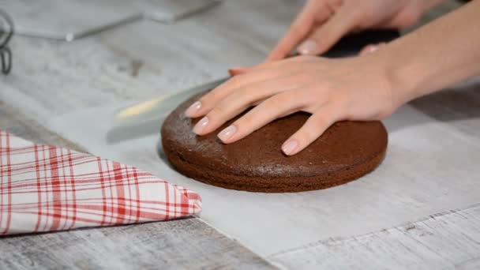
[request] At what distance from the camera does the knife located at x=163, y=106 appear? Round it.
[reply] 98 centimetres
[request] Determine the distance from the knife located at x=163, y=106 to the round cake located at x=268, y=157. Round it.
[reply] 16 centimetres
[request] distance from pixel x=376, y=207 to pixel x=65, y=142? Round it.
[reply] 28 centimetres
